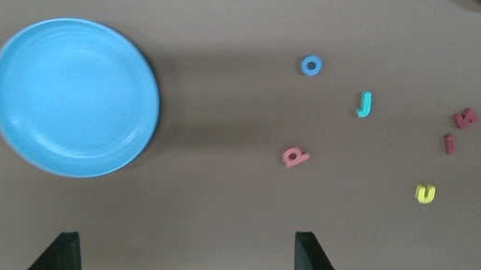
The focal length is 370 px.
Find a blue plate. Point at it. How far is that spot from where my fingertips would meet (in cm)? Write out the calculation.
Where the fingertips would meet: at (188, 239), depth ≈ 16.4 cm
Blue plate: at (73, 89), depth ≈ 44.9 cm
Ahead = object depth − fingertip depth = 44.9 − 16.4 = 28.5 cm
Right of the fingertips ≈ -16.0 cm
Down from the fingertips ≈ -7.8 cm
Distance = √(ahead² + right² + down²) = √(28.5² + (-16.0)² + (-7.8)²) = 33.6 cm
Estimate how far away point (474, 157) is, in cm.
50.0
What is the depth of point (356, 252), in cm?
53.8
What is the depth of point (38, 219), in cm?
50.5
